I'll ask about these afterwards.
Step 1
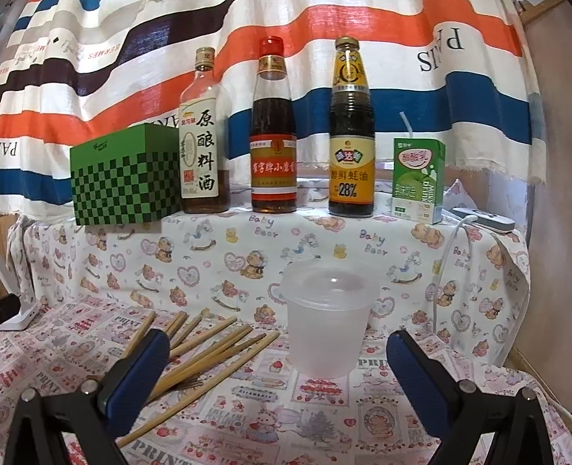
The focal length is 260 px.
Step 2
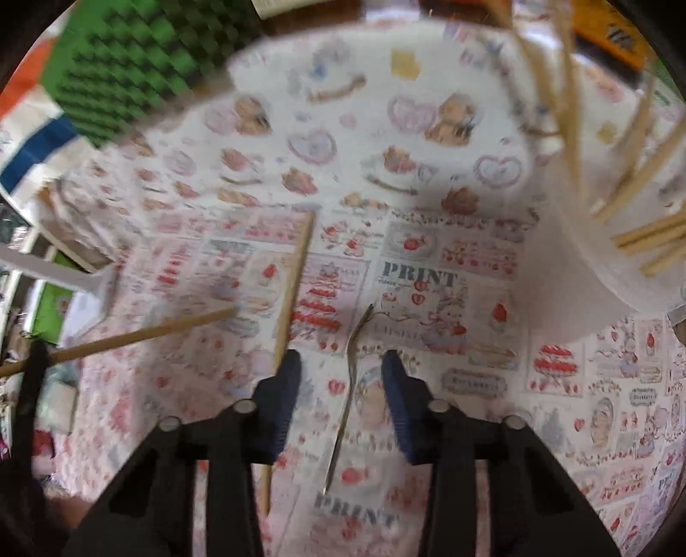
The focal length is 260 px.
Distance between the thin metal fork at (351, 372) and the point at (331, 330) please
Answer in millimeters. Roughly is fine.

32

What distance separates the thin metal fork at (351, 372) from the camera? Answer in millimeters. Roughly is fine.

156

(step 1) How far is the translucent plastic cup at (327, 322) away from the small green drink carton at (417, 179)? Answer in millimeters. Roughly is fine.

211

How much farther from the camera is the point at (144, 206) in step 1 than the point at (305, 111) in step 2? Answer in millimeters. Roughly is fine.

157

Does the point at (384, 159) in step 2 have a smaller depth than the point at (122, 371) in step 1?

No

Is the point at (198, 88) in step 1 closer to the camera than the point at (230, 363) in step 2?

No

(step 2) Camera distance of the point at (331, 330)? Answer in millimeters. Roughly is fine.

172

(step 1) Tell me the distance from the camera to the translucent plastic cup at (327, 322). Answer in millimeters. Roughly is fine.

203

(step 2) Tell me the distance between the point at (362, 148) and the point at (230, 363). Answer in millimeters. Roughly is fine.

179

